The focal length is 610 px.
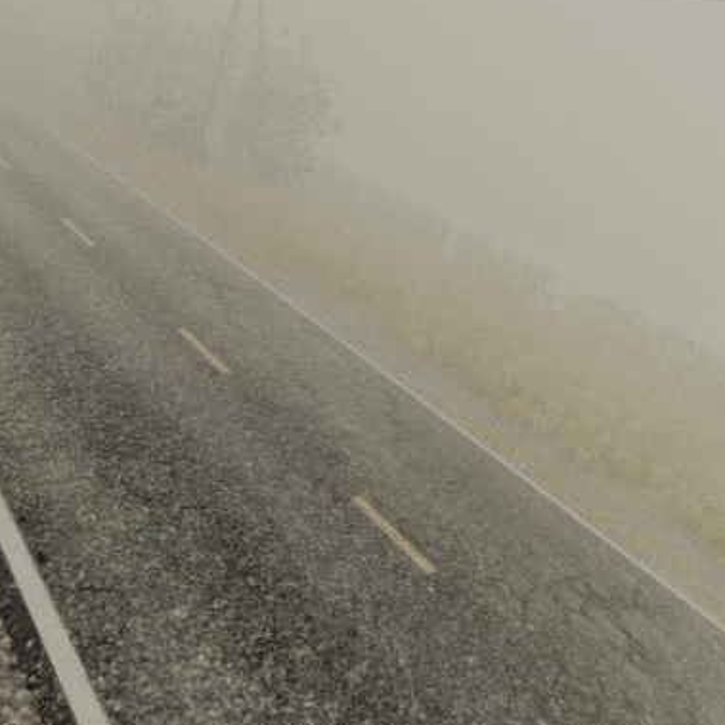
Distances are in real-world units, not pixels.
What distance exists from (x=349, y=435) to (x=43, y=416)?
157 inches

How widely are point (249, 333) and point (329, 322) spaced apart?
3290 mm

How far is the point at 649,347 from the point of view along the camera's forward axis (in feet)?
69.0

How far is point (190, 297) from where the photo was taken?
13.0 m

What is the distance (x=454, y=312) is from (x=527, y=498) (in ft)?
33.4

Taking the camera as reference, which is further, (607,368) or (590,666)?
(607,368)

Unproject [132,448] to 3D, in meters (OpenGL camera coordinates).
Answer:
(-2.70, -1.05, -7.74)

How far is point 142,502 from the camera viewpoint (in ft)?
22.7

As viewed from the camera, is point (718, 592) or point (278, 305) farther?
point (278, 305)

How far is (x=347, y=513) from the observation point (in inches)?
300

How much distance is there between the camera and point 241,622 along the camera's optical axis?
18.7ft

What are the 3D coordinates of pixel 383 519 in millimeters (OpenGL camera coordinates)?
(297, -1994, -7714)

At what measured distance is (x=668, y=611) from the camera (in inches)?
303

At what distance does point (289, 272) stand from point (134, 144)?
14.8m

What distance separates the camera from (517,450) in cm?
1120

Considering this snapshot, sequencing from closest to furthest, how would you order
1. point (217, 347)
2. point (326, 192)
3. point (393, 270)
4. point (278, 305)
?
point (217, 347) → point (278, 305) → point (393, 270) → point (326, 192)

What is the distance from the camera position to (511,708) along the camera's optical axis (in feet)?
18.0

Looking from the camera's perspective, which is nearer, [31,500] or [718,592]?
[31,500]

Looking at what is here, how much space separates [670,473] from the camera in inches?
500

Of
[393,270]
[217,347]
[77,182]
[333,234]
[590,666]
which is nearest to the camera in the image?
[590,666]

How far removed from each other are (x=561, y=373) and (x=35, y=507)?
44.7ft
